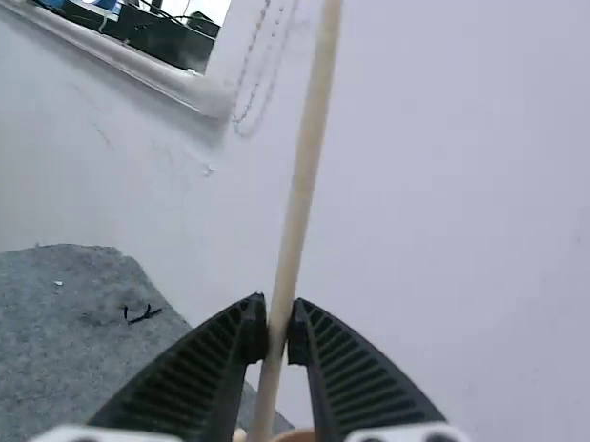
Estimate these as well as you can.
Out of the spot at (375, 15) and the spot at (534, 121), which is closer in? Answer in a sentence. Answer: The nearer to the camera, of the spot at (375, 15) and the spot at (534, 121), is the spot at (534, 121).
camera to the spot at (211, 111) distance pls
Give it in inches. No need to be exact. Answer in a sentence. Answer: From where the picture was taken, the spot at (211, 111) is about 21 inches away.
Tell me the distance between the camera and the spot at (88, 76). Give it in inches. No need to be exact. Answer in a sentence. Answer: Along the camera's viewing axis, the spot at (88, 76) is 27 inches out.
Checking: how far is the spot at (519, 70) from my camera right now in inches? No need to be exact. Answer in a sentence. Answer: The distance from the camera to the spot at (519, 70) is 13 inches.
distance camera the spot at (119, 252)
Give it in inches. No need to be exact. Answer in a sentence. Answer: Seen from the camera, the spot at (119, 252) lies at a depth of 24 inches.
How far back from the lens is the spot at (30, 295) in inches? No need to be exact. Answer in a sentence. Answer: Measured from the camera, the spot at (30, 295) is 19 inches away.
